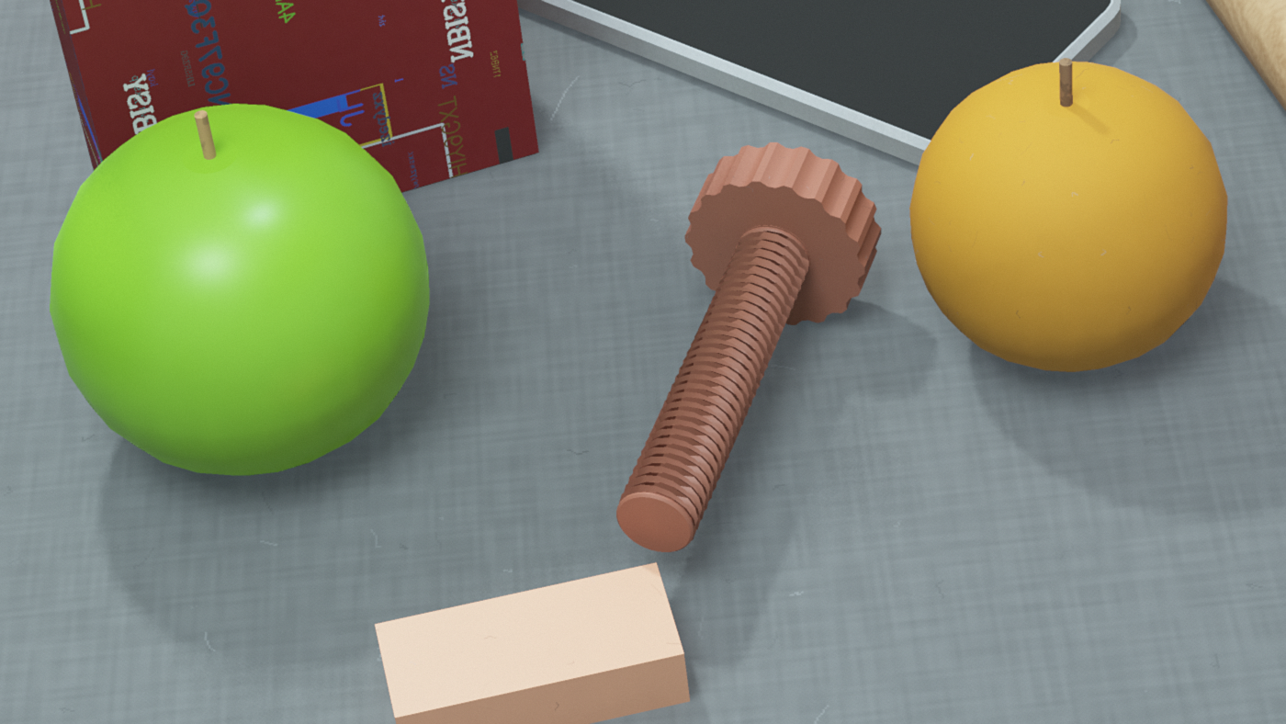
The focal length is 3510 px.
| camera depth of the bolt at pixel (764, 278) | 70.3 cm. |
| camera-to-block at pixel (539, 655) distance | 65.0 cm. |
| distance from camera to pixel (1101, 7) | 78.6 cm. |
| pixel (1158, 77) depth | 77.9 cm. |
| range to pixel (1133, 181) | 67.4 cm. |
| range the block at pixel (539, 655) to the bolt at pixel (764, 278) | 9.8 cm. |
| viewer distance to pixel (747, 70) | 78.2 cm. |
